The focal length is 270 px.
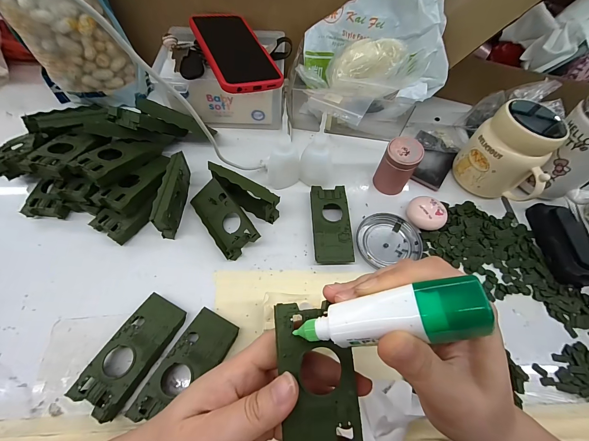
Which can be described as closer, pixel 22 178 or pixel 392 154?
pixel 392 154

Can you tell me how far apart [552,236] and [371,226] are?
225 mm

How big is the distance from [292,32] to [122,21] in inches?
10.10

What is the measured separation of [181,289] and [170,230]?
7.2cm

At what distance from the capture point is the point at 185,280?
1.029ft

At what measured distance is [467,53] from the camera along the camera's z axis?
0.373 m

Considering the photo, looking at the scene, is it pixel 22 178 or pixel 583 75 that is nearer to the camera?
pixel 22 178

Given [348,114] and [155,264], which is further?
[348,114]

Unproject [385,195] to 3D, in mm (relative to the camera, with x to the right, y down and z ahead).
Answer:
(130, -36, 391)

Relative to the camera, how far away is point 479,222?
359 millimetres

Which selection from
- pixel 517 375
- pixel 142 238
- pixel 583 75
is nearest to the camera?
pixel 517 375

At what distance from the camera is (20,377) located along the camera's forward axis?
262 mm

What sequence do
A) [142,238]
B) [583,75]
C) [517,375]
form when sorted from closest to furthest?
[517,375] → [142,238] → [583,75]

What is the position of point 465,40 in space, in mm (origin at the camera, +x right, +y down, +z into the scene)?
(235, -247, 376)

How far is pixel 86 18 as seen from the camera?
353 millimetres

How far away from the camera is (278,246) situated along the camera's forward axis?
340 mm

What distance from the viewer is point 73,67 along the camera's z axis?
388 mm

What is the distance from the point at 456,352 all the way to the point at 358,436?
0.076 meters

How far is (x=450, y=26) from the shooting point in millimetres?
396

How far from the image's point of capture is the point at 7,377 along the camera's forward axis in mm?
261

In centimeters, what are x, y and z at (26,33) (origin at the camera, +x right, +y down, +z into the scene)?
(-34.4, -24.0, 35.1)

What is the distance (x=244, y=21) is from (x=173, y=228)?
32.6 cm

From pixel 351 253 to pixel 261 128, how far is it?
251 mm
